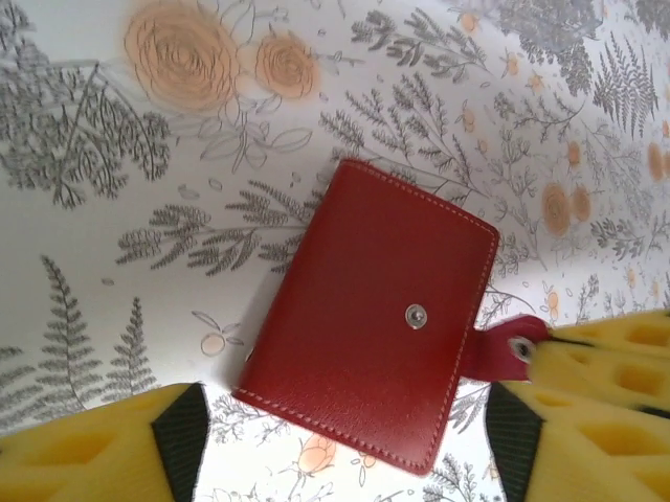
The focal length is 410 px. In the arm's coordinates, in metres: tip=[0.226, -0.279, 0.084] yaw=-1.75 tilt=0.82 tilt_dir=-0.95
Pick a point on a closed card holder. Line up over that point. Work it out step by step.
Closed card holder: pixel (366, 315)
Going straight down, the gripper lands at: (231, 361)
Gap right in the picture ≈ 0.045 m
Gap up in the picture ≈ 0.016 m
Picture right, in the arm's axes = (cos(yaw), sin(yaw)) = (cos(-1.75), sin(-1.75)) = (-0.178, -0.984)
Picture up, in the arm's axes = (-sin(yaw), cos(yaw)) = (0.984, -0.178)
Move = gap right * picture right + gap up * picture up = 0.045 * (-0.178, -0.984) + 0.016 * (0.984, -0.178) = (0.008, -0.047) m
New position = tip + move = (0.226, -0.279) + (0.008, -0.047) = (0.234, -0.326) m
Length of the move = sqrt(0.008^2 + (-0.047)^2) = 0.048 m
Lined up already (within 0.02 m)? 0.048 >= 0.02, so no
